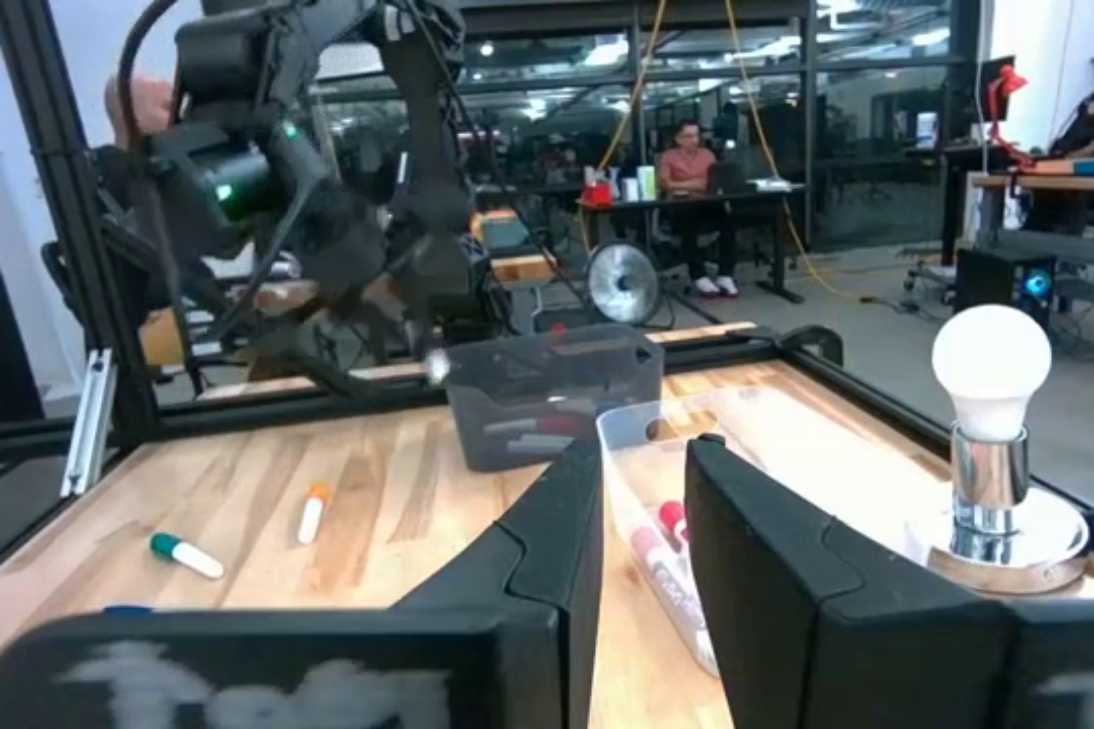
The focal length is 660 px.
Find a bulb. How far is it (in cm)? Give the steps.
Location: (989, 345)
Endpoints: (960, 422), (1014, 309)
Span in the image = √((1014 − 960)² + (422 − 309)²) = 125 px
Actual span ≈ 7.0 cm
Depth = focal length × actual span / span in the image = 660 × 7.0 / 125 = 37.0 cm
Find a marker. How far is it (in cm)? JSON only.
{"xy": [171, 547], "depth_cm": 46.8}
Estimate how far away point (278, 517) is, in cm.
52.4
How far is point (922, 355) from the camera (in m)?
3.063
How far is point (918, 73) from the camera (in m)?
4.182
